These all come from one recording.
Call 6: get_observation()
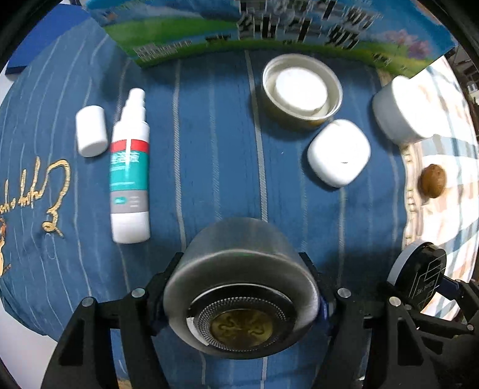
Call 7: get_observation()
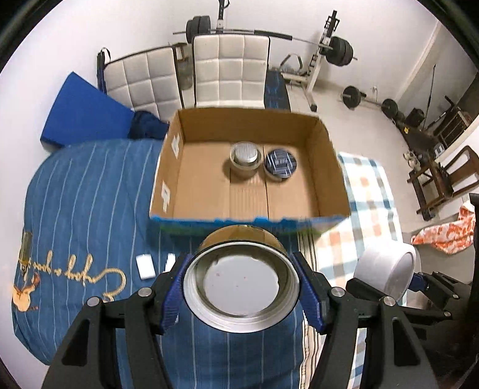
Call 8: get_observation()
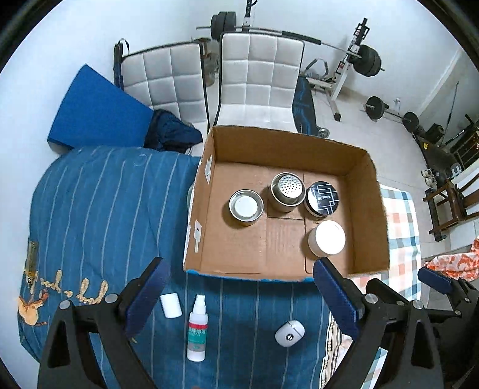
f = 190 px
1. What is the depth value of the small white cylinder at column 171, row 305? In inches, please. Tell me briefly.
Somewhere near 10.6in.
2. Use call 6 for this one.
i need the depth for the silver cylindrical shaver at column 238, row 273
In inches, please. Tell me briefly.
It's roughly 2.6in from the lens.
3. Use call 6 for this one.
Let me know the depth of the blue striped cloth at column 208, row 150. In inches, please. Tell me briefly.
About 5.8in.
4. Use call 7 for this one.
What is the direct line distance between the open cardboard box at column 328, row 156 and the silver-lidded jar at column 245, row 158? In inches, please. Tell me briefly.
The distance is about 6.9in.
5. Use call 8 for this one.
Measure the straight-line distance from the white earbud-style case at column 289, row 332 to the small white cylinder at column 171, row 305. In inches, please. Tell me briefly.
roughly 8.5in
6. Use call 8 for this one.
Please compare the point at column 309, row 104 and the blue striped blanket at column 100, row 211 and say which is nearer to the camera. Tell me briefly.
The blue striped blanket at column 100, row 211, it seems.
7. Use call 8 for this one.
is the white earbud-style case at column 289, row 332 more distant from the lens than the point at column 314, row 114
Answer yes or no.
no
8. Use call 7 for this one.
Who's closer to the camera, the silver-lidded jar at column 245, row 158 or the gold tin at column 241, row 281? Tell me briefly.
I'd say the gold tin.
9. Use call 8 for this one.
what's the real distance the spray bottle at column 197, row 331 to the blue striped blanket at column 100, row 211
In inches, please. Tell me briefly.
About 12.6in apart.
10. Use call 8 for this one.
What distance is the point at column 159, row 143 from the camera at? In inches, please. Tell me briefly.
28.2in or so.
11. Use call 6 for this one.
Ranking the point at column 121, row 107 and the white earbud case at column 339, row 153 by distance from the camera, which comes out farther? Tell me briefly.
The point at column 121, row 107, I'd say.
